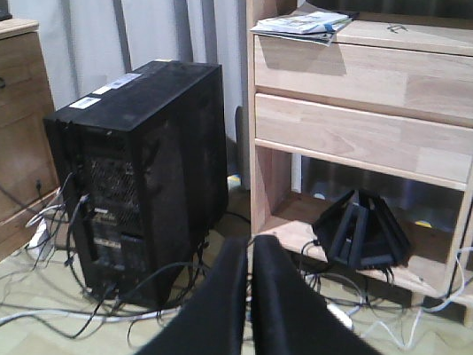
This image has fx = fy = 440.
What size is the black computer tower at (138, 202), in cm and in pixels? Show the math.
Actual size ≈ 71.0 cm
Edges: (131, 72), (145, 305)
Apparent size = √((145 − 131)² + (305 − 72)²) = 233 px
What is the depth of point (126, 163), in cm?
107.3
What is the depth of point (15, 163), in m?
1.487
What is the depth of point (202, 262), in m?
1.483
